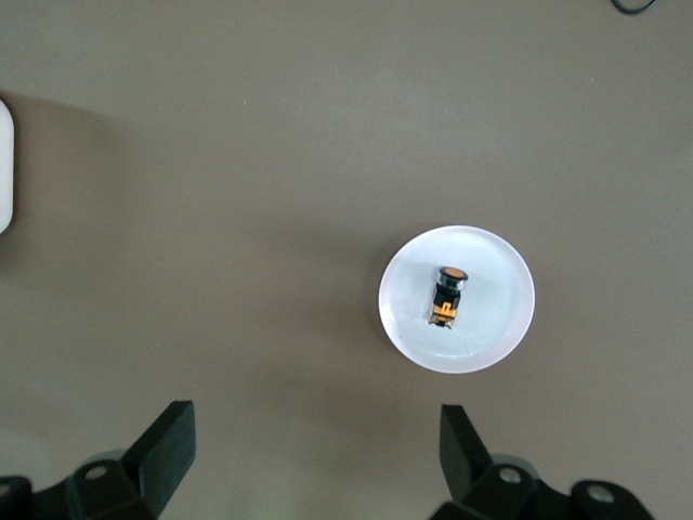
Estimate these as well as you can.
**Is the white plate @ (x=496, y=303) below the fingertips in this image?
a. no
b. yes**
a. no

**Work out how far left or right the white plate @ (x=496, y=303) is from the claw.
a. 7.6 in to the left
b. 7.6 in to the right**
b. 7.6 in to the right

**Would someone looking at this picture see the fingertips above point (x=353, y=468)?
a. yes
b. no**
a. yes

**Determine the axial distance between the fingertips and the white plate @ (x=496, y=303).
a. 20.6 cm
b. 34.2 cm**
b. 34.2 cm

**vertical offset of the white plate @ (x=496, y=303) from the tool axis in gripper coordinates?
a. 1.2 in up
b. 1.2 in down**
b. 1.2 in down

